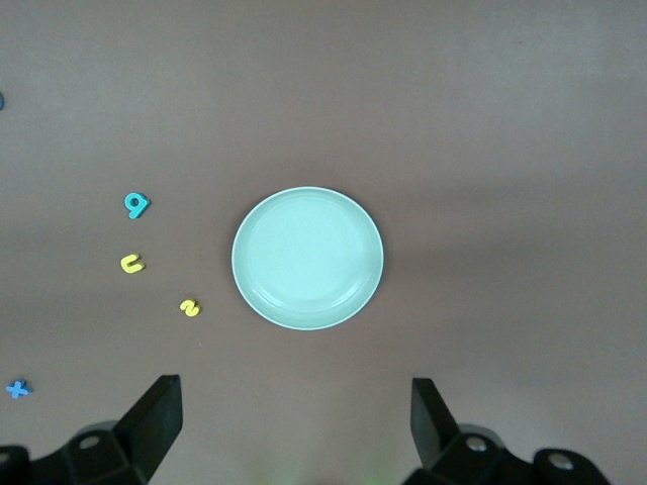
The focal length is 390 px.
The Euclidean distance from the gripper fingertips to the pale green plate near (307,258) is 15 in.
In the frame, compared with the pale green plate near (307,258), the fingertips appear lower.
